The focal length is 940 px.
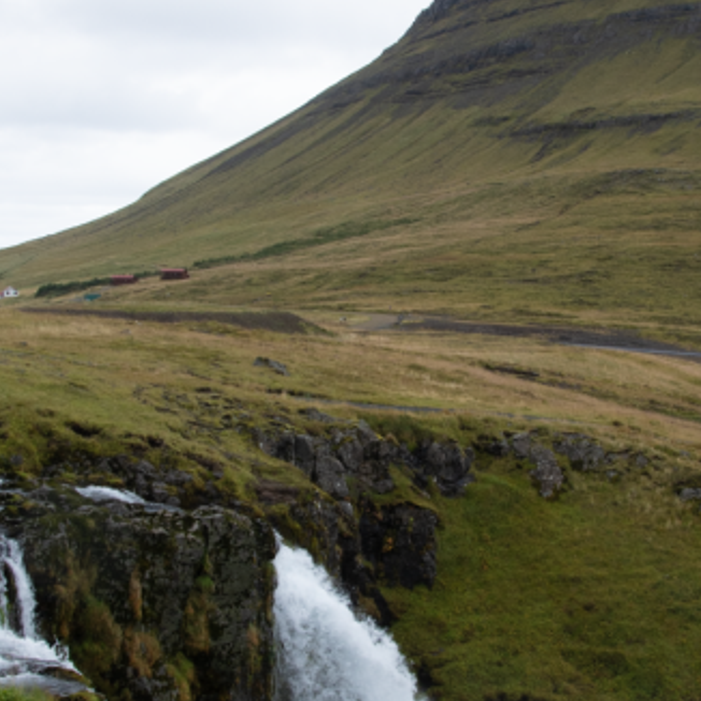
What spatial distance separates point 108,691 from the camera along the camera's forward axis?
839 inches

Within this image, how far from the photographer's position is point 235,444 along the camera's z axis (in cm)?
3445

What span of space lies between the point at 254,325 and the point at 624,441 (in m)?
40.5

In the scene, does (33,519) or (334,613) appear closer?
(33,519)

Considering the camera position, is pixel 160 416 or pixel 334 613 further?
pixel 160 416

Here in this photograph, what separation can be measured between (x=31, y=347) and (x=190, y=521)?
25.3 meters

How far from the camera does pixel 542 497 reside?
1582 inches

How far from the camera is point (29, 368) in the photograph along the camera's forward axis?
3840 centimetres

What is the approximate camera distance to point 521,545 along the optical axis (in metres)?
37.7

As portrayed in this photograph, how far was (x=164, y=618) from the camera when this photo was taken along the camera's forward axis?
2324 cm

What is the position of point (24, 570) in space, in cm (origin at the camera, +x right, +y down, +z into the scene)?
(-698, 474, 2122)

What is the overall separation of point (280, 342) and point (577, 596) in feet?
108

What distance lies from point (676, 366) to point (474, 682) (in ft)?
171

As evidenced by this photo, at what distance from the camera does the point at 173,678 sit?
73.9 ft

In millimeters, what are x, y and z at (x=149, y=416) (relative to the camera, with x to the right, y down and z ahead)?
(-7055, 2304, 34154)

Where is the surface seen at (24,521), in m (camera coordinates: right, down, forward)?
(-7.39, 3.89, 22.38)

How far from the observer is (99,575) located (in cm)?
2227

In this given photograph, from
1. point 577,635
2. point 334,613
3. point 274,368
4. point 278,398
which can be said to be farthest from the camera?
point 274,368

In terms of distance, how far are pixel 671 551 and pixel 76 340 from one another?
31.7m

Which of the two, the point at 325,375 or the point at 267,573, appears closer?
the point at 267,573

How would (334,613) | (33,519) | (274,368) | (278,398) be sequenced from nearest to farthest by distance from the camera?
(33,519) < (334,613) < (278,398) < (274,368)

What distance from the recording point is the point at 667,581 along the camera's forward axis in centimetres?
3519

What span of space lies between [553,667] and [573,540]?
6.64m
